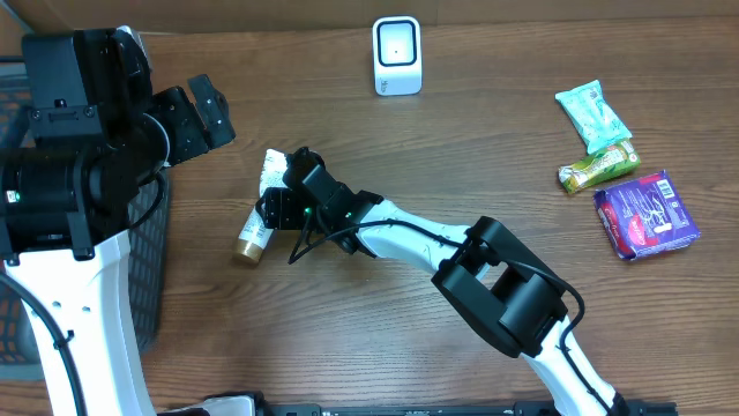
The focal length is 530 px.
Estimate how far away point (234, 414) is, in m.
0.630
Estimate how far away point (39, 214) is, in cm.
32.5
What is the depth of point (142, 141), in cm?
42.7
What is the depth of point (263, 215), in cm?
87.0
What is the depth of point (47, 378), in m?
0.352
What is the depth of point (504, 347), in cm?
53.9
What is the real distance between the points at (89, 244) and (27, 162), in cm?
6.4
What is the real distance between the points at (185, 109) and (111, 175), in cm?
15.9
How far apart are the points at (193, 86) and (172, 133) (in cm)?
5.4
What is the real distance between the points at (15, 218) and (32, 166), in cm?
3.4
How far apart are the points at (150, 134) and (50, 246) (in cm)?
14.5
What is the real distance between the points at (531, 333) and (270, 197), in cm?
46.1
